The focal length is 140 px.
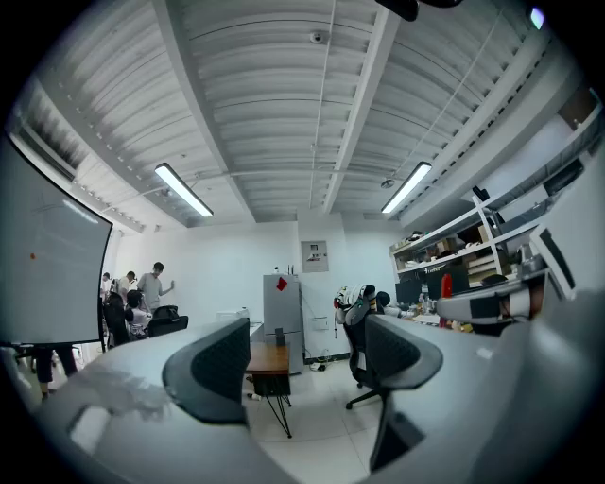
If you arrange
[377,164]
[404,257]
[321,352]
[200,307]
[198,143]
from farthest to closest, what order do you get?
1. [404,257]
2. [200,307]
3. [321,352]
4. [377,164]
5. [198,143]

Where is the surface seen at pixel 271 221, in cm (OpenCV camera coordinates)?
(-69.1, -47.9, 284.9)

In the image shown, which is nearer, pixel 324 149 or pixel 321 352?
pixel 324 149

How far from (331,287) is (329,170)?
1.763 meters

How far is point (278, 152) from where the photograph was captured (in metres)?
1.560

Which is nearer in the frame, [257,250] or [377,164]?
[377,164]

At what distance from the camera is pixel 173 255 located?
247.6cm

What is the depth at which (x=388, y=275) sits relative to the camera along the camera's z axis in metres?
2.606

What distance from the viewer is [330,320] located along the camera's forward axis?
2.126 m

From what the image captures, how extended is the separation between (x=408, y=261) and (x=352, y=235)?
1.260 m

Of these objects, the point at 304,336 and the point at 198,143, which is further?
the point at 304,336

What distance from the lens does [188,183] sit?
5.807ft

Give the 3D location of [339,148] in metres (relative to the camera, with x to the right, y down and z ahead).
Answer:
(0.420, -1.185, 1.536)

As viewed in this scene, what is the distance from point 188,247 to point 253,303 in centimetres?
189.9

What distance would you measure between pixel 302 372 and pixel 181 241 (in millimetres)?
3449

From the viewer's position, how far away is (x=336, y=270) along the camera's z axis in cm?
238.7

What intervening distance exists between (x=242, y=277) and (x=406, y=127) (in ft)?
10.777

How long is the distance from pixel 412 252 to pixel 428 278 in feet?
3.611

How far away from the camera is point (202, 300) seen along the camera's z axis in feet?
7.432

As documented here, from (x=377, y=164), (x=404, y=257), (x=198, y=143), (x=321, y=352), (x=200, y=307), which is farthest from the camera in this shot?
(x=404, y=257)

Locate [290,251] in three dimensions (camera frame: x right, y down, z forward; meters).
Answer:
(-0.278, 0.129, 2.639)

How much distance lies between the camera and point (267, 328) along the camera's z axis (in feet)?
5.571

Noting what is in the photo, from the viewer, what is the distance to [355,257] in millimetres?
2675
